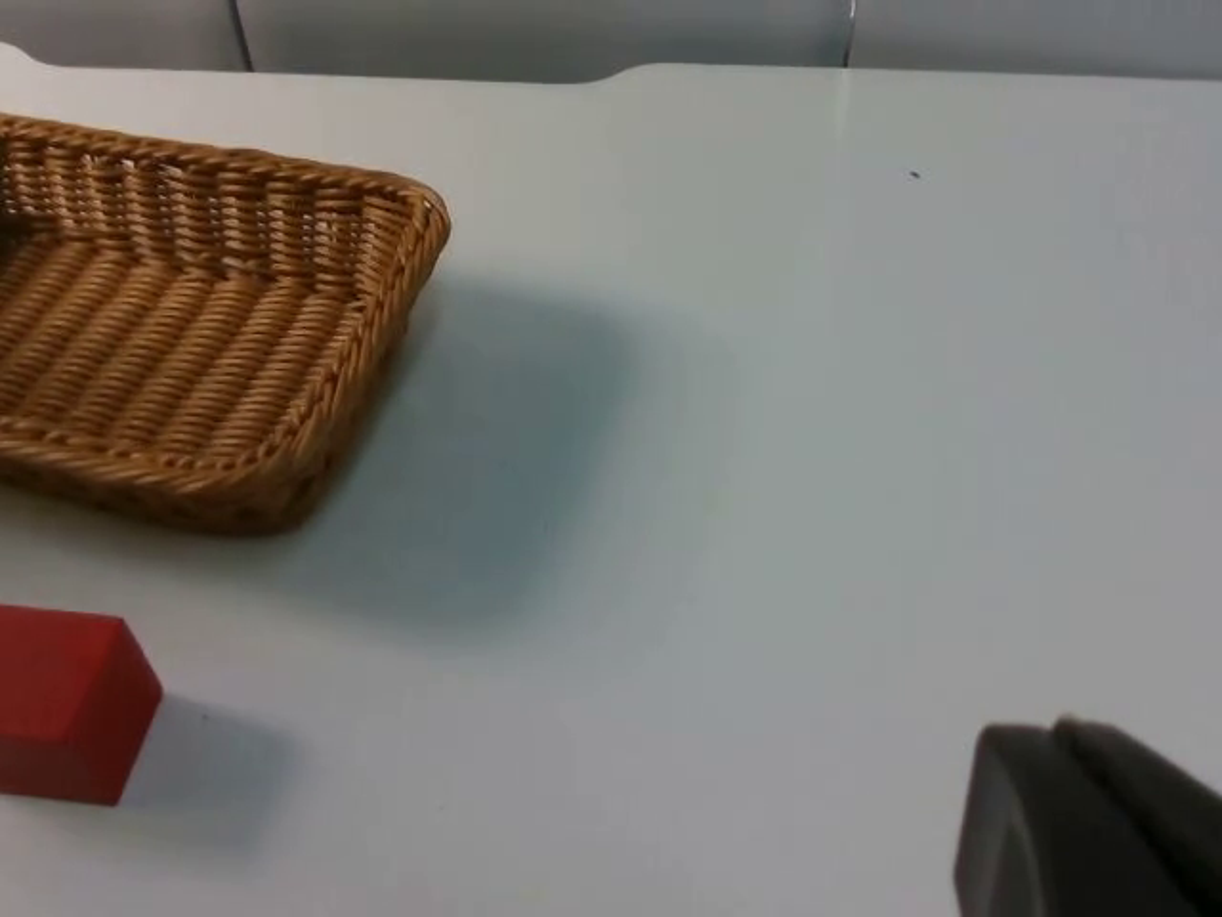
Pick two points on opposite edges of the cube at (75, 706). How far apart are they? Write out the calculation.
Actual span: about 6.5 cm
Edges: (66, 799), (85, 614)
Span in pixels = sqrt((85 - 66)^2 + (799 - 614)^2) = 186 px
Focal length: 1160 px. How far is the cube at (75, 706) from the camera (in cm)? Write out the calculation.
Depth = focal length * actual span / span in pixels = 1160 * 6.5 / 186 = 40.5 cm
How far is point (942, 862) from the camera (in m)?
0.403
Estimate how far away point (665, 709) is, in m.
0.444
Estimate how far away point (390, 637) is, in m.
0.465
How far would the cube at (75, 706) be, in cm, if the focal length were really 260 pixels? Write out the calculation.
Depth = focal length * actual span / span in pixels = 260 * 6.5 / 186 = 9.1 cm
